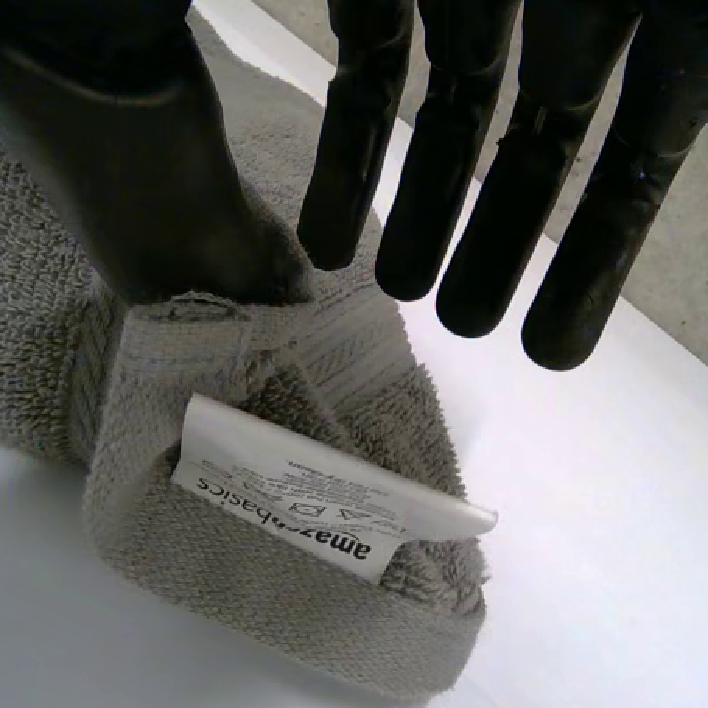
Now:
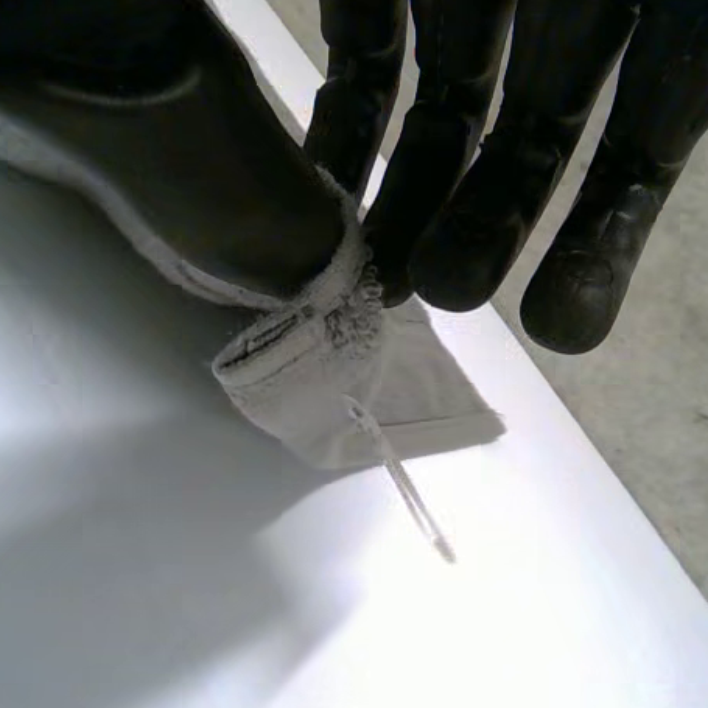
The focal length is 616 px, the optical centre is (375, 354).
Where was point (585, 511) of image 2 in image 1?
[680, 389]
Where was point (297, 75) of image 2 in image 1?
[241, 14]
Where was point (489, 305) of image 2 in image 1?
hidden
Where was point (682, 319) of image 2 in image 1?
out of view
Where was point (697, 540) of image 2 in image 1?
out of view
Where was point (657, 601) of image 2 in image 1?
out of view
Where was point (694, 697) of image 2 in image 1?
out of view
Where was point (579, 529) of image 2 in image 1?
[685, 409]
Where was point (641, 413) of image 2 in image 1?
[698, 276]
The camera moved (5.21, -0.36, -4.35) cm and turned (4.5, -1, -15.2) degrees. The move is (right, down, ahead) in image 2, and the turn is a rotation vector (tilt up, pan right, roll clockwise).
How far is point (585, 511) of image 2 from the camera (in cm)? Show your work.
Match in image 1: (680, 389)
Lens distortion: small
With the camera's turn undone = (680, 389) rotated by (-4.5, 1, 15.2) degrees = (671, 520)
Parallax in x = 671 - 585 = 86 px
Pixels from centre = 671 - 375 = 296 px
Depth = (focal length · move right - pixels from centre · move ahead) / parallax = (616 · 5.21 - 296 · (-4.35)) / 86 = (3209.36 - (-1287.6)) / 86 = 4496.96 / 86 = 52.3 cm
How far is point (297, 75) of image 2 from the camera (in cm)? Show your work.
Match in image 1: (241, 14)
Lens distortion: small
With the camera's turn undone = (241, 14) rotated by (-4.5, 1, 15.2) degrees = (341, 54)
Parallax in x = 341 - 297 = 44 px
Pixels from centre = 341 - 375 = -34 px
Depth = (focal length · move right - pixels from centre · move ahead) / parallax = (616 · 5.21 - (-34) · (-4.35)) / 44 = (3209.36 - 147.9) / 44 = 3061.46 / 44 = 69.6 cm
